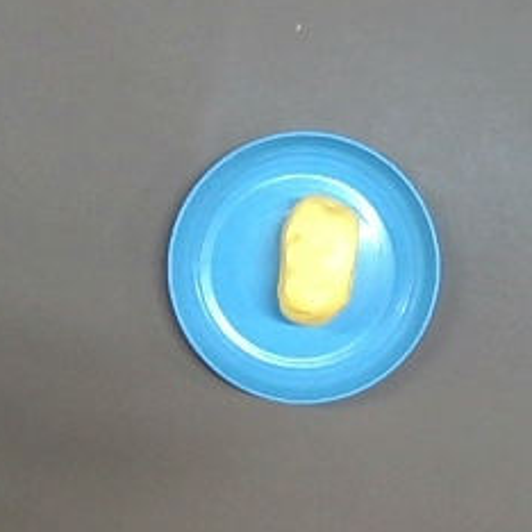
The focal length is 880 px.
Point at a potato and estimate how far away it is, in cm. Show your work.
Position in the image: (319, 262)
Endpoints: (309, 326), (326, 195)
Apparent size = √((326 - 309)² + (326 - 195)²) = 132 px
True size ≈ 9.4 cm
Distance from the camera = focal length · true size / apparent size = 880 · 9.4 / 132 = 62.7 cm
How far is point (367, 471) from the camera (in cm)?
66.4
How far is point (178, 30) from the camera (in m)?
0.653
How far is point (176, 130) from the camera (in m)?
0.655
